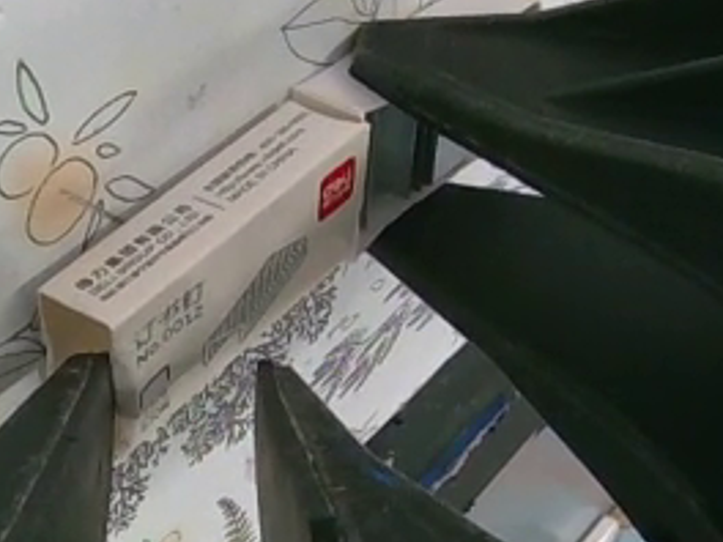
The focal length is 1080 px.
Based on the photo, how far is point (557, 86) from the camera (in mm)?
161

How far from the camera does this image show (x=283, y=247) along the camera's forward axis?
6.42 inches

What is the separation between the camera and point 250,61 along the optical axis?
0.158 metres

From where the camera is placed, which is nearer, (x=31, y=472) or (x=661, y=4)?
(x=31, y=472)

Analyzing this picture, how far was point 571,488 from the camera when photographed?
2.033ft

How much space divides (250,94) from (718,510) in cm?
8.7

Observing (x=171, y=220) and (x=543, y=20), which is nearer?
(x=171, y=220)

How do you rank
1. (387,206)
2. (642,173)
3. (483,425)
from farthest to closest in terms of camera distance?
(483,425)
(387,206)
(642,173)

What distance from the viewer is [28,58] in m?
0.121

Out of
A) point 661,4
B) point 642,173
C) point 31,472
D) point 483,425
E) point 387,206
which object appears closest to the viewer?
point 31,472

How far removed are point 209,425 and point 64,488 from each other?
11.0 centimetres

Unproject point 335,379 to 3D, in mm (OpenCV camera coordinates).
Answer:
(-7, 25, 248)

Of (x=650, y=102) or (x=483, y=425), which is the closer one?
(x=650, y=102)

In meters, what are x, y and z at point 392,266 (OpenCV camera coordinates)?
(0.005, -0.001, 0.189)

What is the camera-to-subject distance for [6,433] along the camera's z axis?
0.350ft

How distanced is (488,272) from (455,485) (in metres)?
0.218

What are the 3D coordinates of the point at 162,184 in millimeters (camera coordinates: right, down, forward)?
(-29, -13, 155)

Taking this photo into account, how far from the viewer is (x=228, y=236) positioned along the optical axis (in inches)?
5.87

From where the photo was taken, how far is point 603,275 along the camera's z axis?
18.1 centimetres

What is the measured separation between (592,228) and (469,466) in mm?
212

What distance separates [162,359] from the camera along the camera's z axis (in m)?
0.150

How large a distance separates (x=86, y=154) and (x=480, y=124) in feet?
0.183

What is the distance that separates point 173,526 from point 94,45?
0.387ft
